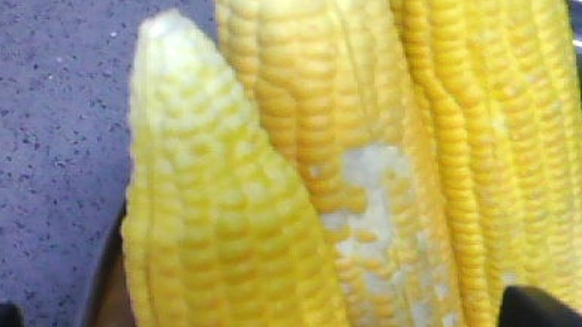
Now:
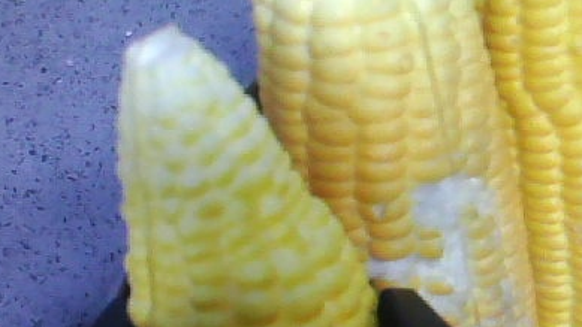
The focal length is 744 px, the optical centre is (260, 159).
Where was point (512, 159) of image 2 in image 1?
[429, 134]
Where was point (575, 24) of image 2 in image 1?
[470, 23]
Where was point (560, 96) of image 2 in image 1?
[462, 81]
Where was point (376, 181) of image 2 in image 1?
[312, 146]
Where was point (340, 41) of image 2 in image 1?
[281, 33]
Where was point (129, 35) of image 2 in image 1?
[114, 35]
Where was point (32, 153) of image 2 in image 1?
[25, 141]
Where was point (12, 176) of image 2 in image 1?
[7, 162]
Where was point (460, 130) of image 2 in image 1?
[377, 106]
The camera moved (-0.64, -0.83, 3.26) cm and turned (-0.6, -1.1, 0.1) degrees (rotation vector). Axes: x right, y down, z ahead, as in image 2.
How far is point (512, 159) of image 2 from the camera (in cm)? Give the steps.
Same point in image 1: (429, 134)
Lens distortion: small
With the camera's turn undone = (429, 134) rotated by (0.6, 1.1, -0.1) degrees = (444, 126)
Disparity in x = 444 - 512 = -68 px
Pixels from centre = 444 - 260 = 184 px
Depth = (focal length * move right - pixels from centre * move ahead) / disparity = (744 * (-0.64) - 184 * 3.26) / (-68) = (-476.16 - 599.84) / (-68) = -1076 / (-68) = 15.8 cm
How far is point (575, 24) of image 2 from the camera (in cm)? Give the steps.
Same point in image 1: (470, 23)
Lens distortion: small
With the camera's turn undone = (470, 23) rotated by (0.6, 1.1, -0.1) degrees = (486, 14)
Disparity in x = 486 - 575 = -89 px
Pixels from centre = 486 - 260 = 226 px
Depth = (focal length * move right - pixels from centre * move ahead) / disparity = (744 * (-0.64) - 226 * 3.26) / (-89) = (-476.16 - 736.76) / (-89) = -1212.92 / (-89) = 13.6 cm
